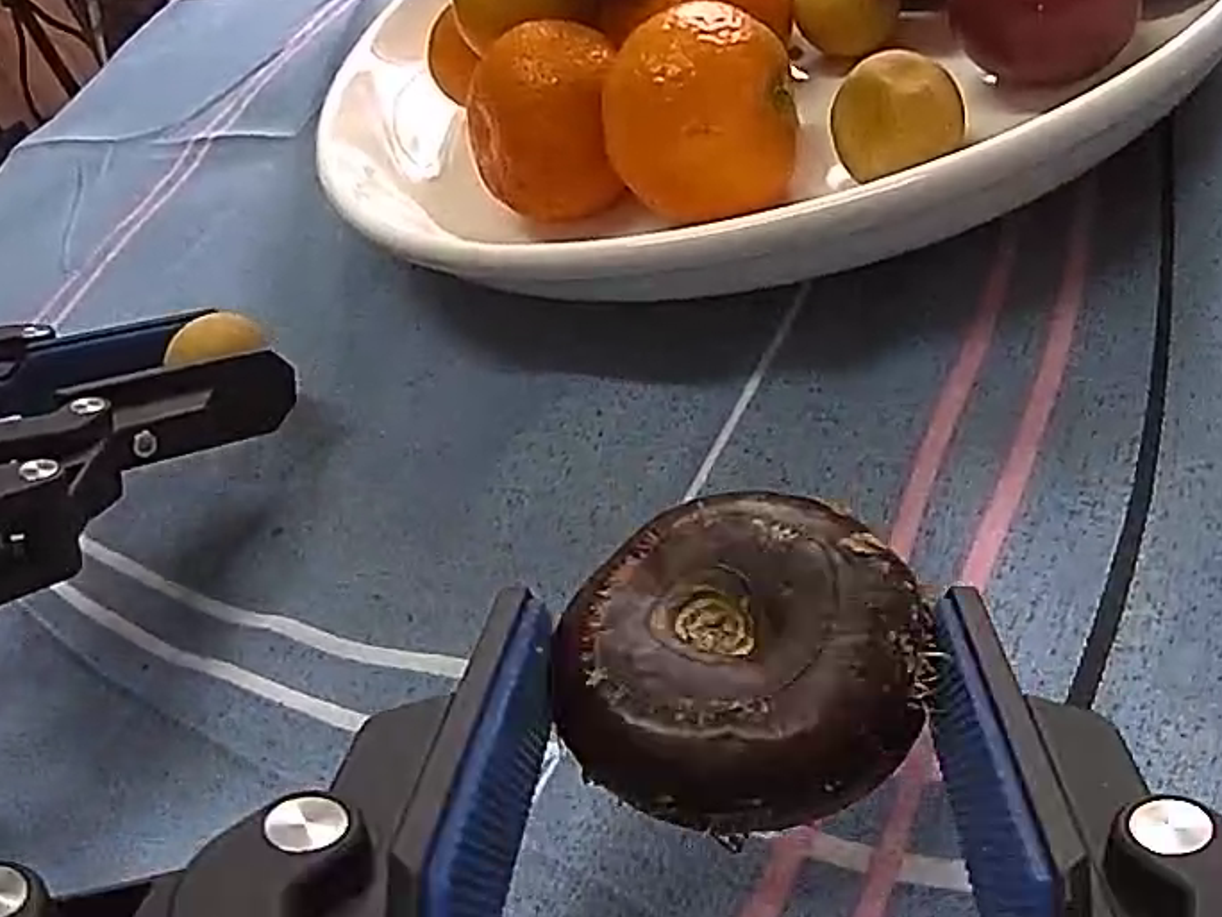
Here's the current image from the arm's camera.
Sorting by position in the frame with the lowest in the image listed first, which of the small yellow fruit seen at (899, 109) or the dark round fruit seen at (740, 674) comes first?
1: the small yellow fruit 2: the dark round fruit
2: the dark round fruit
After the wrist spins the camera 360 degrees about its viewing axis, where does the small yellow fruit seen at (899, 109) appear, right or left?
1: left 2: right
2: right
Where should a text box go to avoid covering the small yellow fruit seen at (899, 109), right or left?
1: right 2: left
2: left
